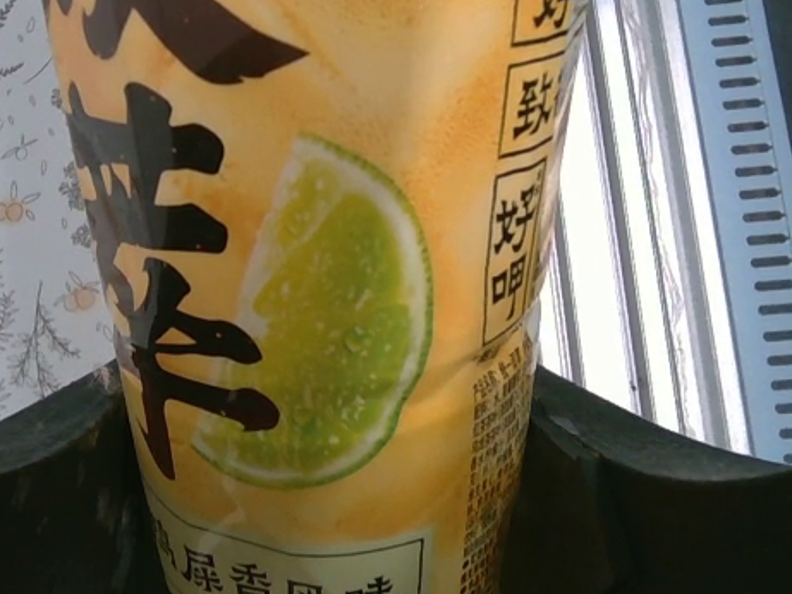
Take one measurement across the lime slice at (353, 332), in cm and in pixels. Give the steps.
Physical size ≈ 1.9 cm
Endpoints: (240, 296), (427, 356)
Size in the image = √((427 − 240)² + (356 − 296)²) = 196 px
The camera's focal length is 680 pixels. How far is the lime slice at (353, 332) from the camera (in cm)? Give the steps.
Distance = focal length × physical size / size in the image = 680 × 1.9 / 196 = 6.6 cm
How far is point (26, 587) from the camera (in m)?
0.064
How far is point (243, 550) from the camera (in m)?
0.079
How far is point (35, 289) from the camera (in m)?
0.344
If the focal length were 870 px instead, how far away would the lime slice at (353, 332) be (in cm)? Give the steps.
Distance = focal length × physical size / size in the image = 870 × 1.9 / 196 = 8.4 cm
